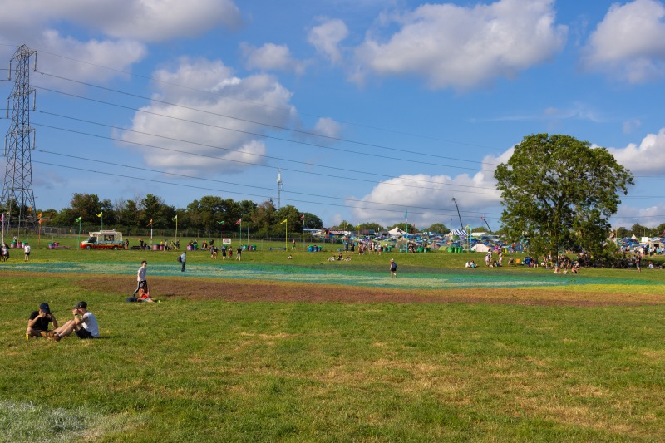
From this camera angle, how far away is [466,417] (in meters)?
8.99

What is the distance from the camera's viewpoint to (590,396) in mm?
10227

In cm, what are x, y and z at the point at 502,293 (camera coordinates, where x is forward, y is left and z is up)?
(3212, -943, -401)

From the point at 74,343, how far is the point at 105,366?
3292 mm

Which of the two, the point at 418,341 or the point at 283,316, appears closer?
the point at 418,341

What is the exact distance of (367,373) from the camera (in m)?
11.9

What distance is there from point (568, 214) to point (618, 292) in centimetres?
4042

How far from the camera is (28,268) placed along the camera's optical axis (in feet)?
151

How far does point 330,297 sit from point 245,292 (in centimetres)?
470

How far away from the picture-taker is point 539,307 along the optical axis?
80.7ft

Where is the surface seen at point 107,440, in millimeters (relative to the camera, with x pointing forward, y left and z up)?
(7848, 3048, -2975)

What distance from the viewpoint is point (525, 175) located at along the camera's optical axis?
240 ft

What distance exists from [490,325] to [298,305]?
878cm

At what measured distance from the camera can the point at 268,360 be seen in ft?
43.0

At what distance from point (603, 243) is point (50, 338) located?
69.7 metres

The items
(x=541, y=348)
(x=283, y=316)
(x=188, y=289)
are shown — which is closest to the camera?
(x=541, y=348)

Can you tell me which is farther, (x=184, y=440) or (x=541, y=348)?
(x=541, y=348)

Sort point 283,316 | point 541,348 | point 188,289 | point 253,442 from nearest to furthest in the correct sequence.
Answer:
point 253,442, point 541,348, point 283,316, point 188,289

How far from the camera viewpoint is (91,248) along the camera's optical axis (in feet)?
258

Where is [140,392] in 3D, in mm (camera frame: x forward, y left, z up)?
(10125, 3366, -2995)

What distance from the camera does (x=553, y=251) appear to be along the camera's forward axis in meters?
68.5

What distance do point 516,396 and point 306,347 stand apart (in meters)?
5.92

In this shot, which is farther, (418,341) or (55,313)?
(55,313)
